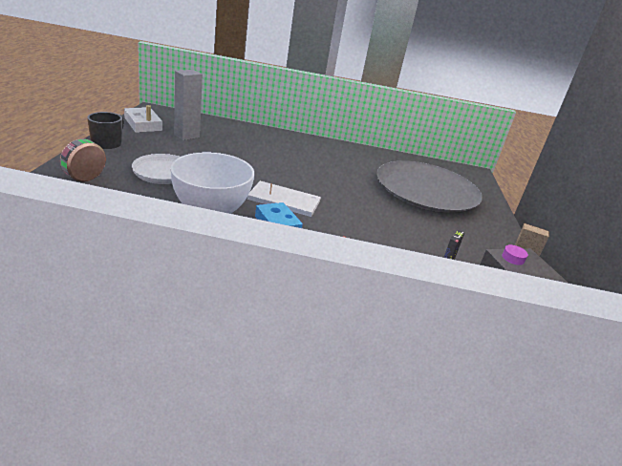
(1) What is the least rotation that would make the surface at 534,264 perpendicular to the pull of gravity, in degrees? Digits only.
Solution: 0
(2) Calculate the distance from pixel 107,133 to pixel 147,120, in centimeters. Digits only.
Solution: 16.3
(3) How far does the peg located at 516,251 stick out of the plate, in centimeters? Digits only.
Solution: 1.6
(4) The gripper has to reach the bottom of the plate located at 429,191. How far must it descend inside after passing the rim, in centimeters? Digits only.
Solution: 2.0
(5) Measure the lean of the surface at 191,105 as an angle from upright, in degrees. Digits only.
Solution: 0
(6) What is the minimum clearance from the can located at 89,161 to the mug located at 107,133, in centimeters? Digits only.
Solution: 11.6
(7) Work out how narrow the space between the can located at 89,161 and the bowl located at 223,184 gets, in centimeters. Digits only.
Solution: 16.7
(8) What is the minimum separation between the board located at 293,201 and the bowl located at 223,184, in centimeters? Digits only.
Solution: 2.4
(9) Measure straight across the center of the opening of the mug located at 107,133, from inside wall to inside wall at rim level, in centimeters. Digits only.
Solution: 7.0
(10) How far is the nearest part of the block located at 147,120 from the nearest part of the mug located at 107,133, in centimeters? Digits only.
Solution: 3.5
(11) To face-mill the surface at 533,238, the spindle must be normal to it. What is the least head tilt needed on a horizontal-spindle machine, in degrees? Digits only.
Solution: 1
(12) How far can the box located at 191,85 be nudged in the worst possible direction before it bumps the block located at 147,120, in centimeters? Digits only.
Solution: 4.1
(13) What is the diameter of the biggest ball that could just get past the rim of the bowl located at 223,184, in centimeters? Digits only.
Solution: 15.5
